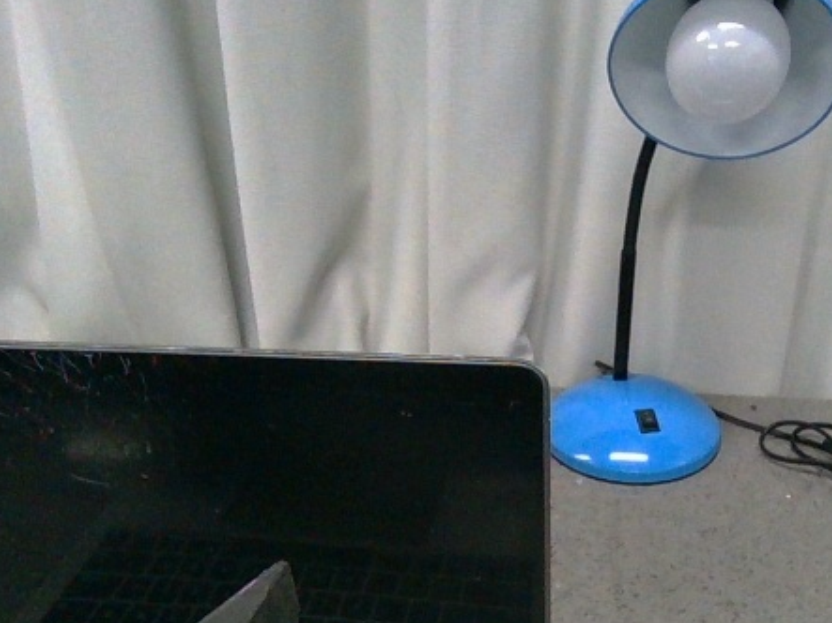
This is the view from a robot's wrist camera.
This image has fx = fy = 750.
**Question:** Which way, and how far, should the hand shift sideways to be centered on the blue lamp?
**Answer:** 8.6 centimeters to the right, more or less.

**Question:** Depth of the blue lamp from the viewer?
**Answer:** 35.2 centimeters or so.

**Question:** Wrist camera view: which way, up or down, to aim the gripper at the blue lamp?
**Answer:** Move up in the image.

